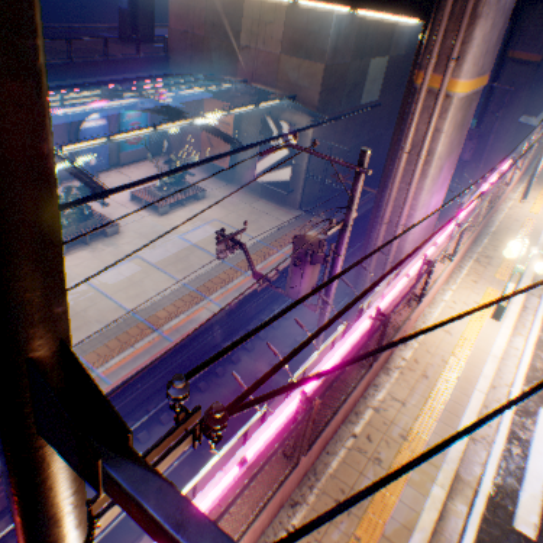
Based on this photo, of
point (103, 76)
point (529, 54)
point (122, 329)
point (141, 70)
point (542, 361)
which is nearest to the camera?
point (542, 361)

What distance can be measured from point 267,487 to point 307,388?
7.08ft

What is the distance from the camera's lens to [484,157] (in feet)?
81.3

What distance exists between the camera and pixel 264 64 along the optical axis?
88.2ft

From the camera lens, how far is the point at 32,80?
729 millimetres

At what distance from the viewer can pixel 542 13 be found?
21.9 meters

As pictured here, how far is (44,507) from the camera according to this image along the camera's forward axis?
130cm

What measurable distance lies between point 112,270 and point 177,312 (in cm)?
431

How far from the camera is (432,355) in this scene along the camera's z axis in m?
10.9

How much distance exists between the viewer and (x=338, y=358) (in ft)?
32.9

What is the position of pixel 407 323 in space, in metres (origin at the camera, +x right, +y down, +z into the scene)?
(3.06, 1.12, 10.74)

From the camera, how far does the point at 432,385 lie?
10116 millimetres

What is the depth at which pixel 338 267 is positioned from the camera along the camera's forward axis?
38.8ft

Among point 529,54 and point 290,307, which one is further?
point 529,54

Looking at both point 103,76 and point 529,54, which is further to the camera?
point 103,76

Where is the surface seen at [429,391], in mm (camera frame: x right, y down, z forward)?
(3245, 2426, 9963)

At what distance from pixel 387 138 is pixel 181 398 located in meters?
39.2

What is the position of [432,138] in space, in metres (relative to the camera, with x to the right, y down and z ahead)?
(4.89, -4.12, 13.98)

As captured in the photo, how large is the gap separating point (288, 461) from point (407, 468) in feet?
16.5

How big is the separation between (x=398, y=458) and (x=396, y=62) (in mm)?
31533

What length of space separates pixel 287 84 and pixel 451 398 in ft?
71.3

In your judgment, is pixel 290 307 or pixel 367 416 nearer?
pixel 290 307

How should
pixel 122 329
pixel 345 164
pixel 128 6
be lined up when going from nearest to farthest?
pixel 345 164 → pixel 122 329 → pixel 128 6
